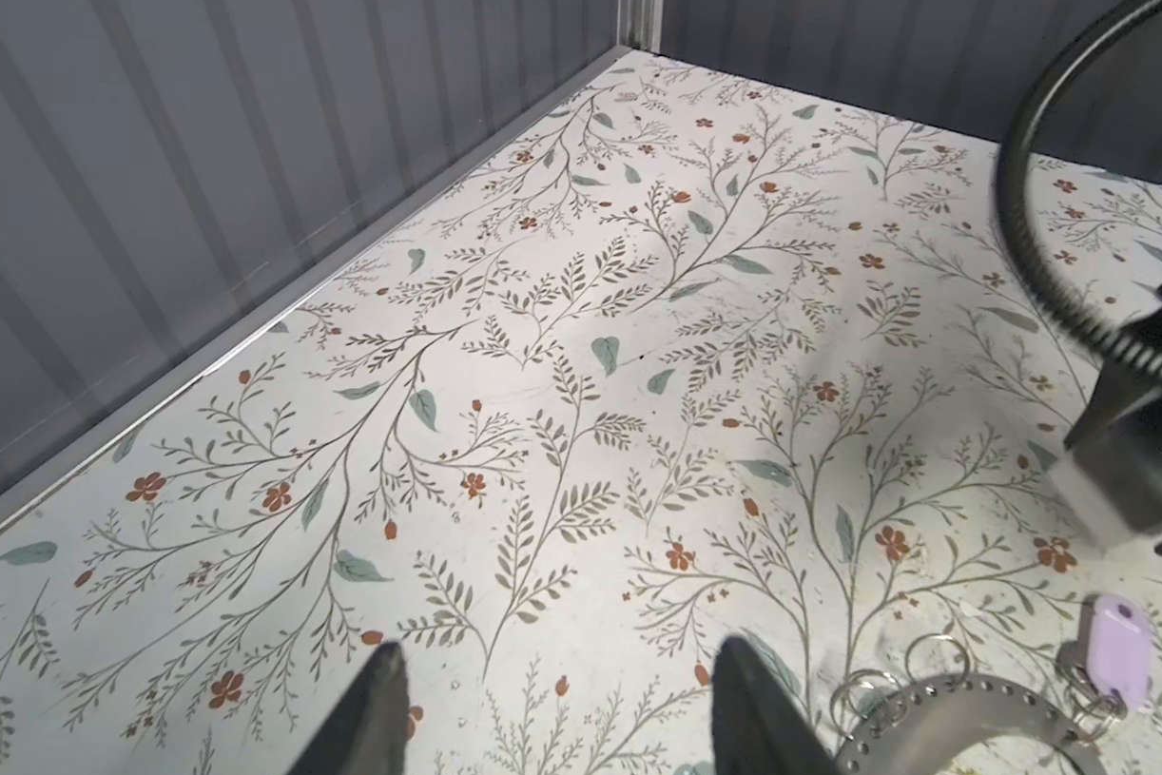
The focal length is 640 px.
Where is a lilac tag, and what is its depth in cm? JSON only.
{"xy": [1116, 628], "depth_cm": 28.3}
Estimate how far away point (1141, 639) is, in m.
0.28
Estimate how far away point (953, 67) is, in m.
0.61
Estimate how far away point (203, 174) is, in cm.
41.4
